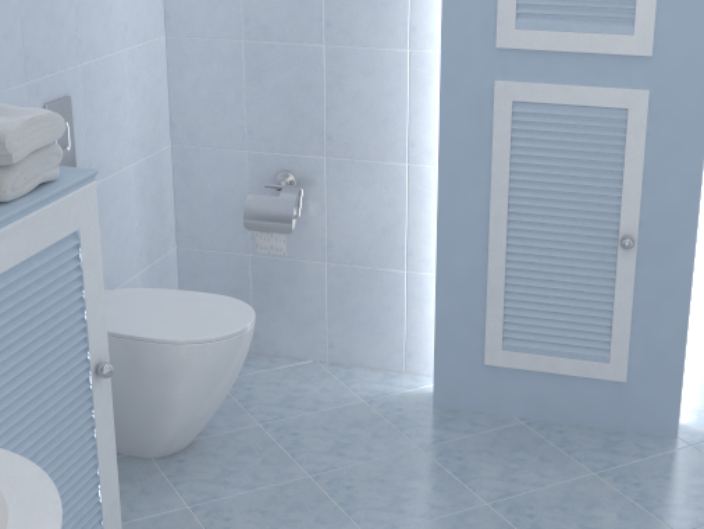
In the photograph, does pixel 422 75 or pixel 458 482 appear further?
pixel 422 75

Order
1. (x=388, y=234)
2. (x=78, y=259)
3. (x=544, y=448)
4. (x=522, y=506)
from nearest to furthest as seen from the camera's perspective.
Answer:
(x=78, y=259)
(x=522, y=506)
(x=544, y=448)
(x=388, y=234)

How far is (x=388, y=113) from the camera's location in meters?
3.57

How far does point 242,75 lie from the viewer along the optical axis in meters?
3.68

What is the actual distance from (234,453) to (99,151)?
2.97ft

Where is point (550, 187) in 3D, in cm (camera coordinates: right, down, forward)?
(53, -21, 328)

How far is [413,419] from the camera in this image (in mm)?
3523

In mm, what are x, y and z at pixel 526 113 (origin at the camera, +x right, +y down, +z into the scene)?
(461, -398, 3242)

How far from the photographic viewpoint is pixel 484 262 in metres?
3.41

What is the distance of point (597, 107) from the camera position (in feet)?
10.4

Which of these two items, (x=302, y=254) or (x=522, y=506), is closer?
(x=522, y=506)

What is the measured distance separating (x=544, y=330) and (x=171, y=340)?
3.40 feet

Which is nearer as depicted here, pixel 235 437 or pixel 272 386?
pixel 235 437

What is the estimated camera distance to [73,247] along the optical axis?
2535 mm

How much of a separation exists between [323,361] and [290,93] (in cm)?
85

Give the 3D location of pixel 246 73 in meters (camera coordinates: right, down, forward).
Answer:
(-0.31, -0.57, 3.67)

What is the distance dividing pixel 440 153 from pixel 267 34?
664mm

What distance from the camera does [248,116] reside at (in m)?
3.71

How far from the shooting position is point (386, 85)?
11.6ft

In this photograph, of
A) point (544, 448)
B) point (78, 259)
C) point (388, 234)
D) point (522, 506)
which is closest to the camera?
point (78, 259)

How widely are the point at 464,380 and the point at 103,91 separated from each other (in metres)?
1.30

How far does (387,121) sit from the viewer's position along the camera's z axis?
358cm

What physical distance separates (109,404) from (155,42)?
4.37ft
